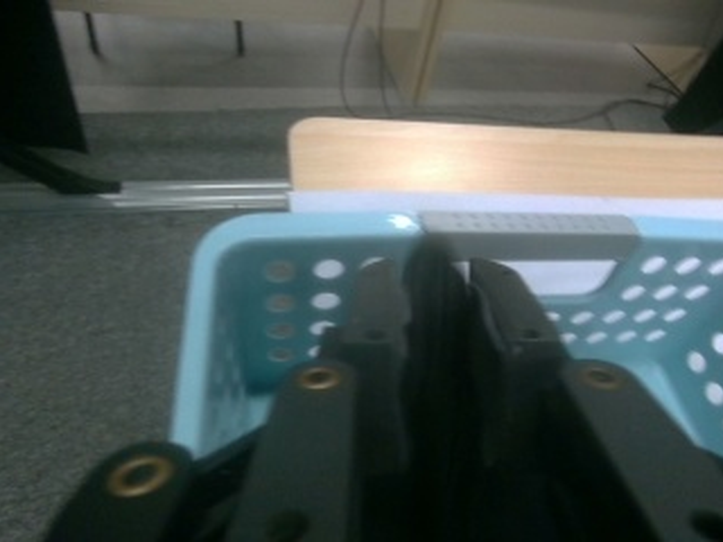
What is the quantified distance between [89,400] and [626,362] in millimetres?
878

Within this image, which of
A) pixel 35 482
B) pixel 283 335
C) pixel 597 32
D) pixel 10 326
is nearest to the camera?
pixel 283 335

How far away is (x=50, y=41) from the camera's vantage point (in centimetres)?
86.9

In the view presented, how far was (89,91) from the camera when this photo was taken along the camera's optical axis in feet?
4.371

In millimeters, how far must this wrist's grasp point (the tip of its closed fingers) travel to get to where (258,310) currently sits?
72

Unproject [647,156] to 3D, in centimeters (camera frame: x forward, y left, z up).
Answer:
(38.4, -23.1, 9.2)

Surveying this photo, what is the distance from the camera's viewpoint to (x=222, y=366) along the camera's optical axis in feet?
0.459

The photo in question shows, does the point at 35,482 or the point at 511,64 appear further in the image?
the point at 511,64

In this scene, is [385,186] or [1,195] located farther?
[1,195]

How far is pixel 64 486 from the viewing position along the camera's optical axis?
77.5 cm

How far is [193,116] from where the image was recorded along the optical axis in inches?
52.21

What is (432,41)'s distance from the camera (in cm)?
136.8

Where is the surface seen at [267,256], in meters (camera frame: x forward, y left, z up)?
(0.149, 0.028, 0.004)

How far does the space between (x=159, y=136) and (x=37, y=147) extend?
0.285 m

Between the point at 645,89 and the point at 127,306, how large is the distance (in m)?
1.908

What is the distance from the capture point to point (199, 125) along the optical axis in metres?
1.309

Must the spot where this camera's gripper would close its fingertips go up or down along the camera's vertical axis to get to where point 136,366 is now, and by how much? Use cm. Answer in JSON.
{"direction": "down", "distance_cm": 16.5}

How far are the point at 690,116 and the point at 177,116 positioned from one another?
4.807 feet

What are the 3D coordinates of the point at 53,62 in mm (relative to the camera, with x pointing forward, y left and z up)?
(897, 550, 374)

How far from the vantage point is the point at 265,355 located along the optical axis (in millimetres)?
184

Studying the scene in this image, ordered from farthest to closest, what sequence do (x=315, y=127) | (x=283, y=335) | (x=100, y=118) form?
(x=100, y=118), (x=315, y=127), (x=283, y=335)

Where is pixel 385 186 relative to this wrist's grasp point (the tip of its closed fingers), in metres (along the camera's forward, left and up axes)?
(0.206, -0.001, 0.063)

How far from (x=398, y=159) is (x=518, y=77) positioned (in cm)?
160.4

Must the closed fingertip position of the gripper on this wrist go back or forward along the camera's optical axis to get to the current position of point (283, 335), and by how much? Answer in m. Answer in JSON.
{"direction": "forward", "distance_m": 0.066}

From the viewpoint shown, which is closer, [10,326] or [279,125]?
[10,326]

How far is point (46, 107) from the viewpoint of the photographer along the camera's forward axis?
38.00 inches

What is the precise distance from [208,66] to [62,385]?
1009mm
